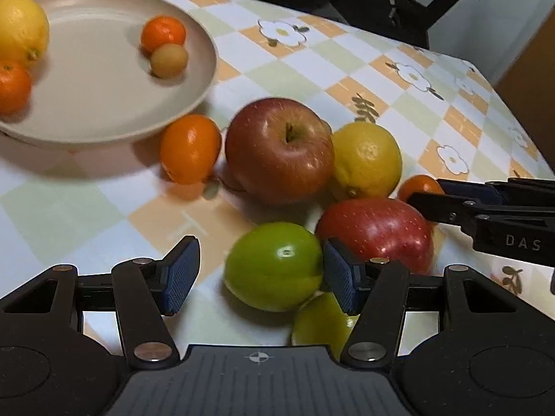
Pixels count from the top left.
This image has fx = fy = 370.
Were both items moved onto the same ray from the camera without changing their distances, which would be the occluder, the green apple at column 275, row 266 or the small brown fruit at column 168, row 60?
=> the green apple
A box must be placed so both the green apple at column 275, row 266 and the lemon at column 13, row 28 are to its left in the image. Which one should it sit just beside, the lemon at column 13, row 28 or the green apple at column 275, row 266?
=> the green apple
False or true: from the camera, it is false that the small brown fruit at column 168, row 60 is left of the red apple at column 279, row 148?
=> false
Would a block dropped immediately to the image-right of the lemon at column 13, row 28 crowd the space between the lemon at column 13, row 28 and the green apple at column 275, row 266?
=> yes
